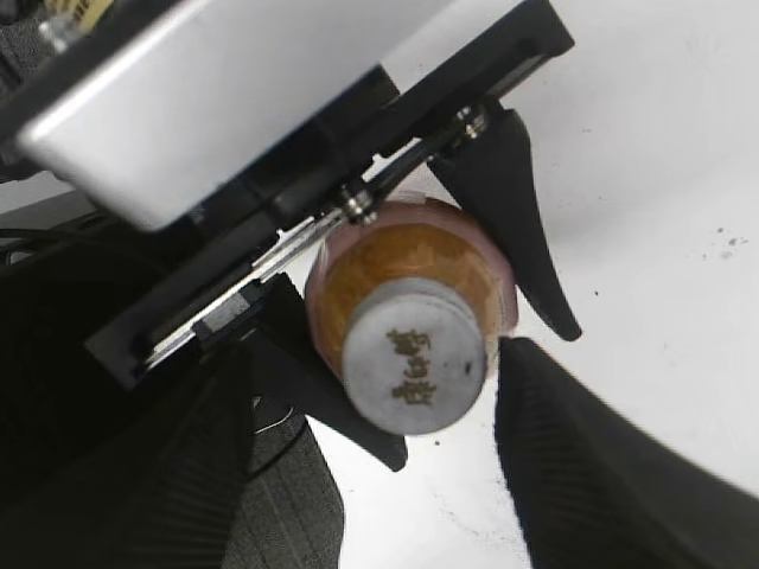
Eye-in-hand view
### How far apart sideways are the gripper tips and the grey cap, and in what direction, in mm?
For the grey cap: 7 mm right.

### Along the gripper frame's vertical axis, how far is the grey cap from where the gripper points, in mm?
8 mm up.

